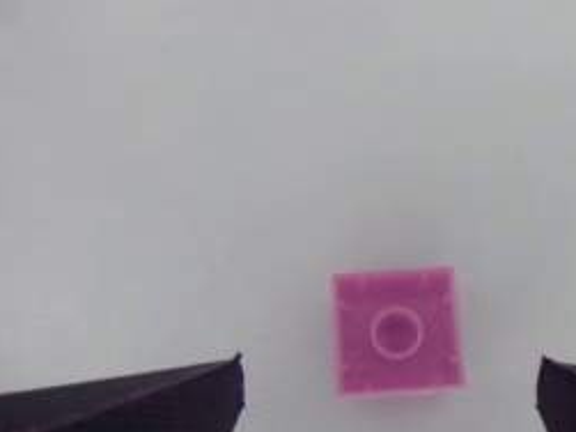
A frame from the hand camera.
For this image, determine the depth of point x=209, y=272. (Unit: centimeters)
16.5 cm
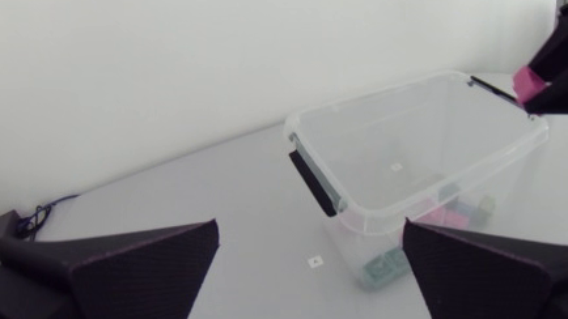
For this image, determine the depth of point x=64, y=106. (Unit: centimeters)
50.1 cm
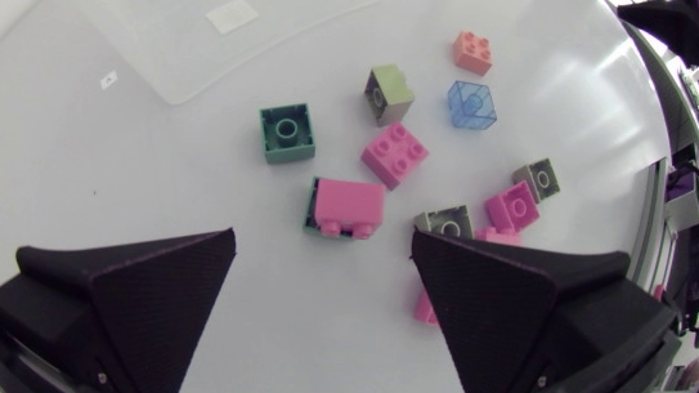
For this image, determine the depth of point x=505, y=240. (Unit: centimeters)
16.8 cm
